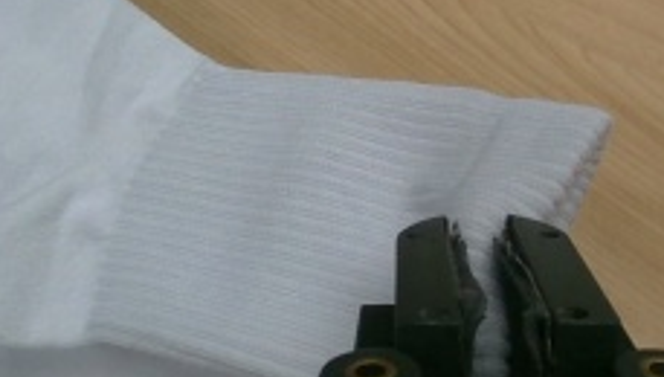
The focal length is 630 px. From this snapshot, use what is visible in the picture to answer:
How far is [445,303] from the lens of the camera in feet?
0.249

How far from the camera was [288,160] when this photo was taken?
0.130 m

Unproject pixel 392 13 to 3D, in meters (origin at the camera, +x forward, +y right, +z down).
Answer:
(0.234, 0.023, -0.064)

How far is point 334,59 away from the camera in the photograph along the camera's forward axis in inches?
8.91

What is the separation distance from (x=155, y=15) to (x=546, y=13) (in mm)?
146

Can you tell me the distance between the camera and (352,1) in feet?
0.792

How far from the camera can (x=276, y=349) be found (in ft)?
0.338

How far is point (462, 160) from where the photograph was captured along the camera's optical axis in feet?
0.392

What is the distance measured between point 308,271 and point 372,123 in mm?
34

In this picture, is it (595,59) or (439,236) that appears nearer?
(439,236)

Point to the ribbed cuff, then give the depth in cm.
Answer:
(317, 221), 11.7 cm

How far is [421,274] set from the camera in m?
0.084

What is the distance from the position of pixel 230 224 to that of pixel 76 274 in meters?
0.037

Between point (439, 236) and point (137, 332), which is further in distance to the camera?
point (137, 332)

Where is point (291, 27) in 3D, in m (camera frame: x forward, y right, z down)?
(0.239, -0.014, -0.058)

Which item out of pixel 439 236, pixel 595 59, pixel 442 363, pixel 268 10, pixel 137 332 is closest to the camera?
pixel 442 363

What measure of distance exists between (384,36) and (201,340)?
0.148m

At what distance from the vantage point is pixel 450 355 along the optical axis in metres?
0.072
